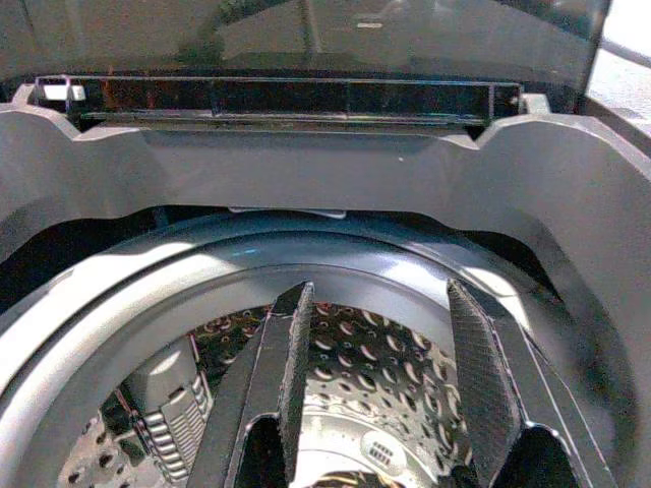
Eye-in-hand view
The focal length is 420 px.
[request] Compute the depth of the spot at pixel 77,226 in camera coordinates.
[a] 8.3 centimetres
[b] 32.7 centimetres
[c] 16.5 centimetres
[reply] [b] 32.7 centimetres
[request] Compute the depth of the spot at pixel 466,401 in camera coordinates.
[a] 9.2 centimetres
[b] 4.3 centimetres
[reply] [a] 9.2 centimetres
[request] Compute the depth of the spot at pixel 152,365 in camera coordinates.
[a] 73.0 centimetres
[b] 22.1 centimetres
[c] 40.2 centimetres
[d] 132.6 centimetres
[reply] [c] 40.2 centimetres
